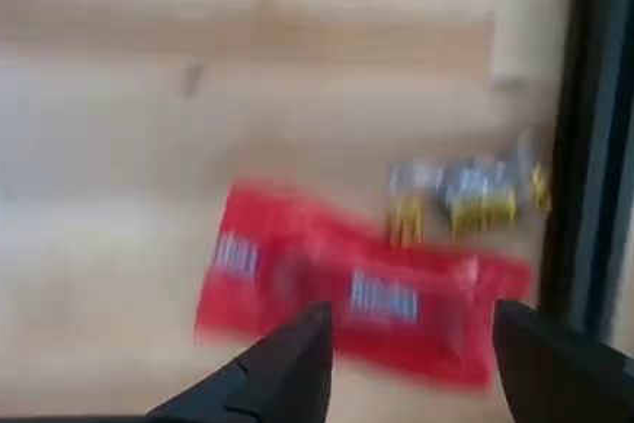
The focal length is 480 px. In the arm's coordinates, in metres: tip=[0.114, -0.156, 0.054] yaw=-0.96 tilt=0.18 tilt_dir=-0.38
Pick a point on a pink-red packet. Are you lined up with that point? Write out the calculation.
Pink-red packet: pixel (354, 298)
Where the gripper would land: (381, 247)
Offset right in the picture ≈ -0.010 m
Offset up in the picture ≈ -0.018 m
Picture right, in the arm's axes = (cos(yaw), sin(yaw)) = (cos(-0.96), sin(-0.96)) = (0.574, -0.819)
Picture up, in the arm's axes = (-sin(yaw), cos(yaw)) = (0.819, 0.574)
Move = offset right × picture right + offset up × picture up = -0.010 × (0.574, -0.819) + (-0.018) × (0.819, 0.574) = (-0.020, -0.002) m
Target = tip + move = (0.114, -0.156) + (-0.020, -0.002) = (0.094, -0.158) m
Distance to move = √((-0.020)² + (-0.002)²) = 0.02010 m
Lined up (within 0.02 m)? 0.02010 ≥ 0.02, so no
